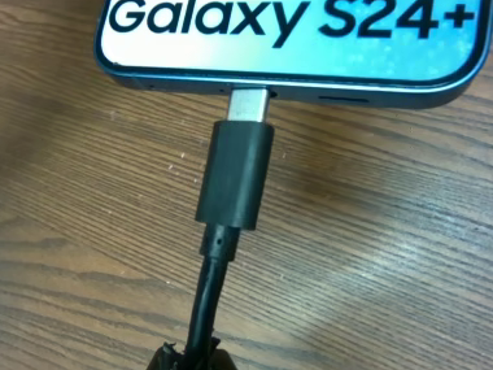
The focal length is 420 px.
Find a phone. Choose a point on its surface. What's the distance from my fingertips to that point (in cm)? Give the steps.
Where the fingertips would meet: pixel (202, 369), depth ≈ 9.5 cm
Phone: pixel (356, 43), depth ≈ 7.5 cm
Forward = object depth − fingertip depth = 7.5 − 9.5 = -2.0 cm
Right of the fingertips ≈ 2.7 cm
Down from the fingertips ≈ -6.5 cm
Straight-line distance = √(forward² + right² + down²) = √((-2.0)² + 2.7² + (-6.5)²) = 7.3 cm
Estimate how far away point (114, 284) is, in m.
0.270
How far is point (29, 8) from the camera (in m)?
0.353
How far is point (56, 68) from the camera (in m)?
0.327
